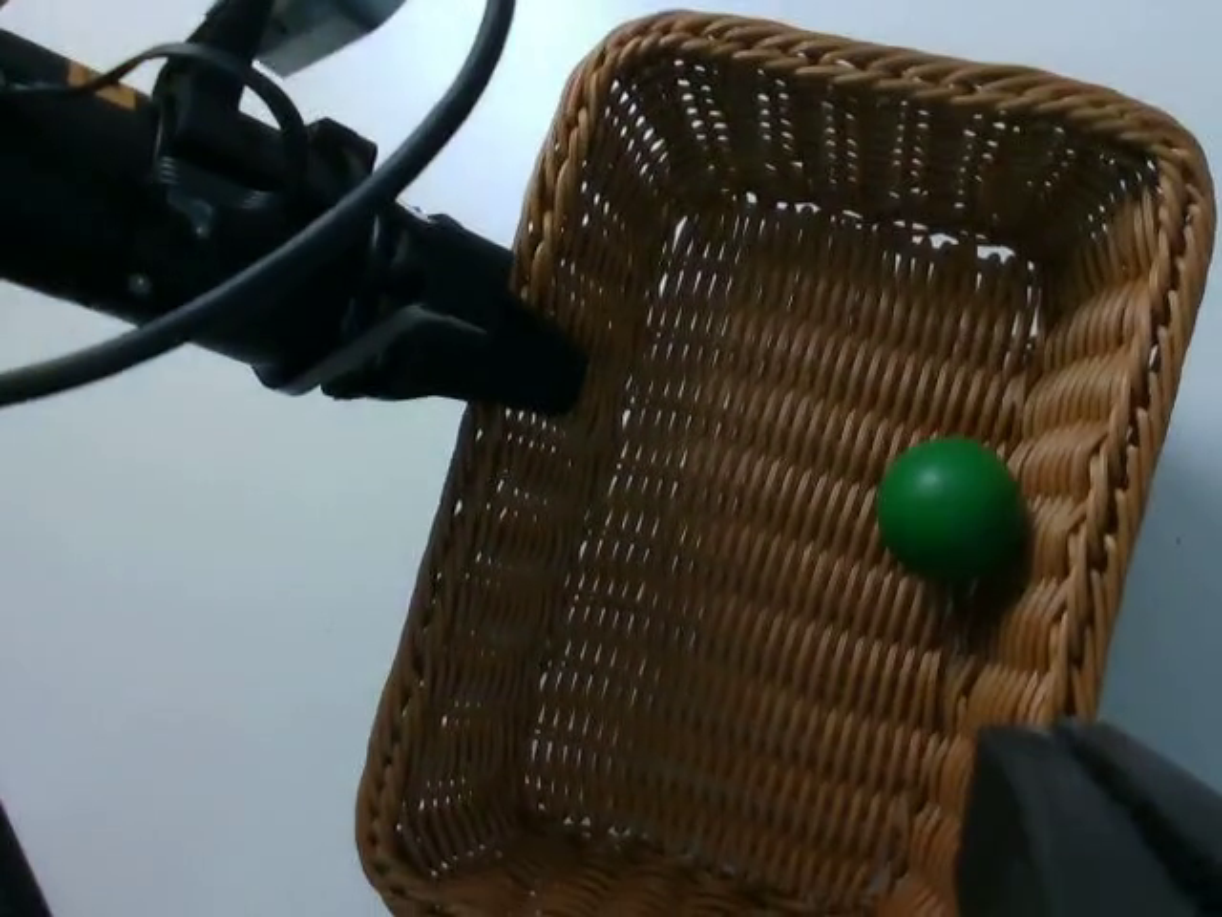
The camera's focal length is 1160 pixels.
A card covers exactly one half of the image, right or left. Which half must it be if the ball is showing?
Left.
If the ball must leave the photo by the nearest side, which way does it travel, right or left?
Right.
